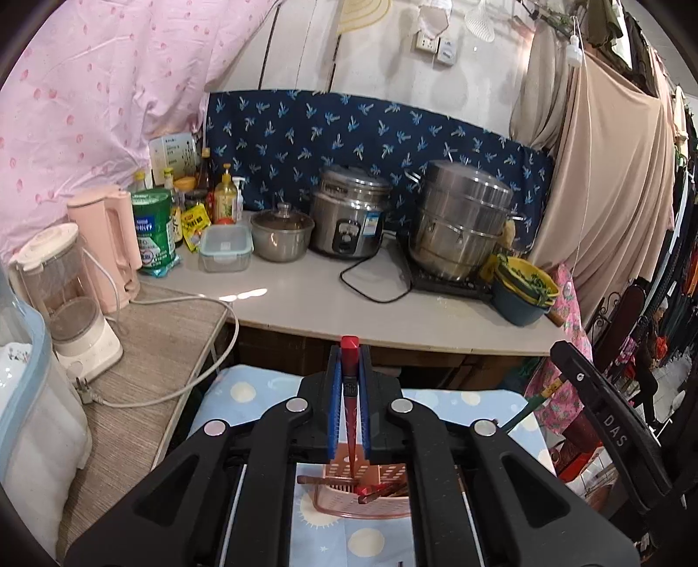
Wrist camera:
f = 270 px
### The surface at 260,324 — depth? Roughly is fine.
54 cm

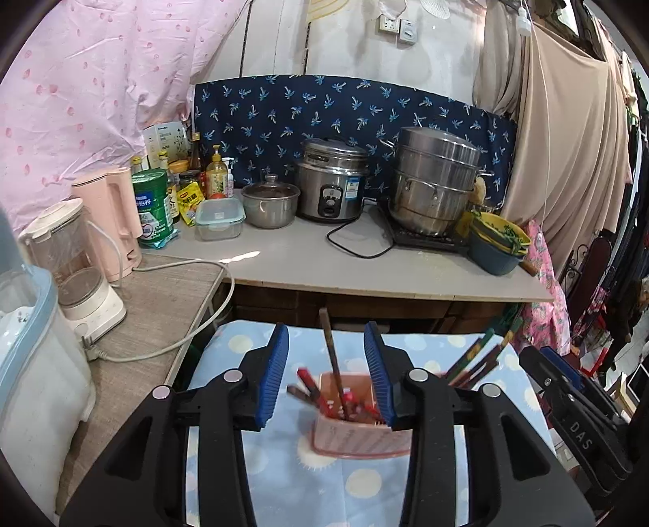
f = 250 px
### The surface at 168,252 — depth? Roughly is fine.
60 cm

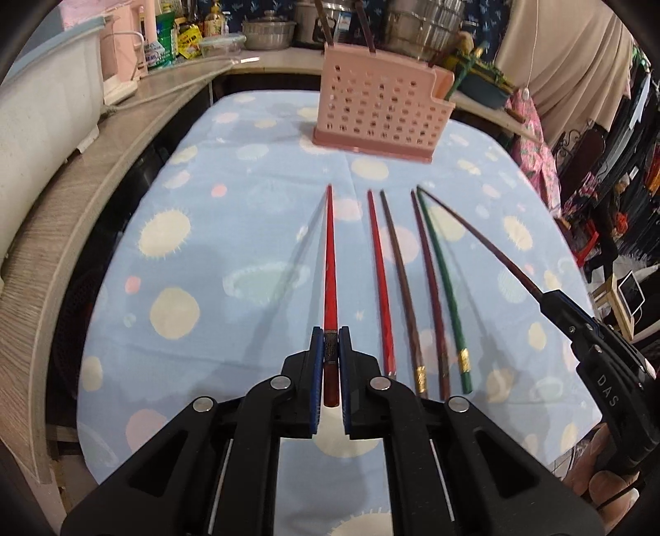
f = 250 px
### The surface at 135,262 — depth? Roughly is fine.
20 cm

